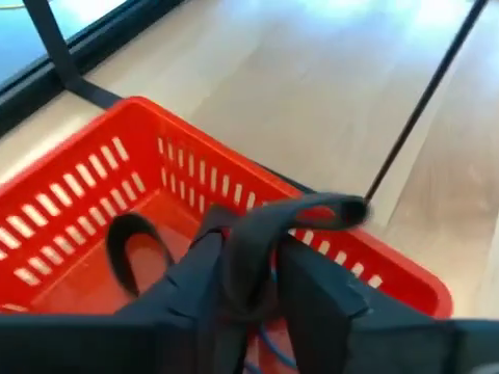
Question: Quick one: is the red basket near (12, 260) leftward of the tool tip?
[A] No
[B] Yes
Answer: [B]

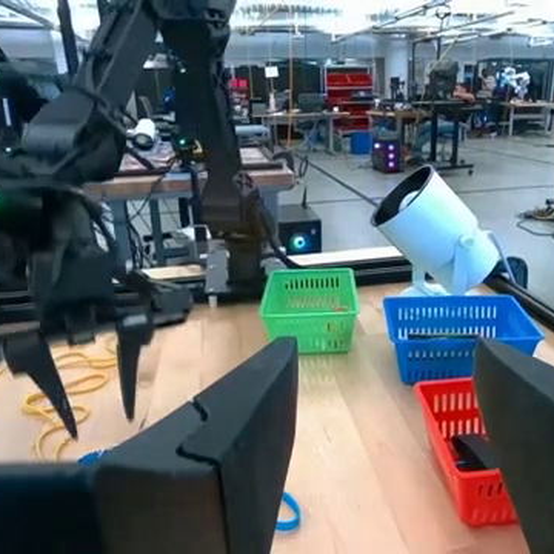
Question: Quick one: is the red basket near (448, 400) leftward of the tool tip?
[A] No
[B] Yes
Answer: [A]

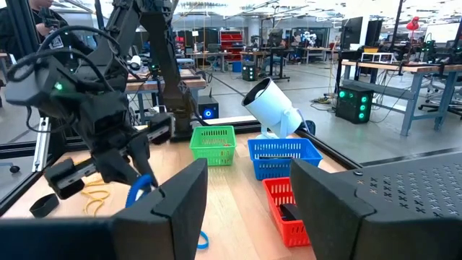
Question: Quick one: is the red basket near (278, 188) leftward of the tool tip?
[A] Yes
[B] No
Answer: [B]

